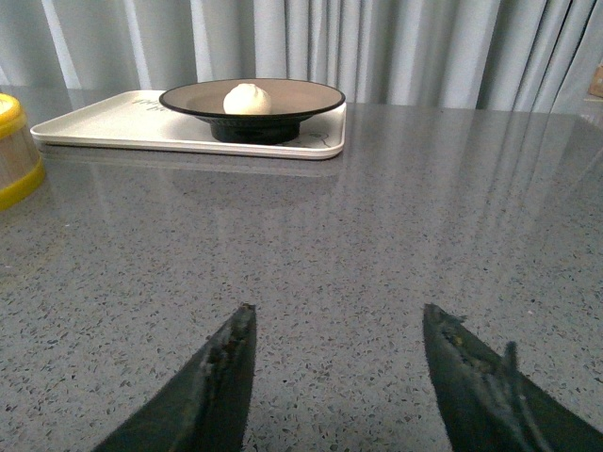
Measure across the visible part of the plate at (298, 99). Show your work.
True span ≈ 15.7 cm
Edge pixels: (177, 111), (326, 111)
Span in the image = 326 - 177 = 149 px
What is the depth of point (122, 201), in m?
0.319
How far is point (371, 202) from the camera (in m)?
0.324
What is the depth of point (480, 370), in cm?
7.5
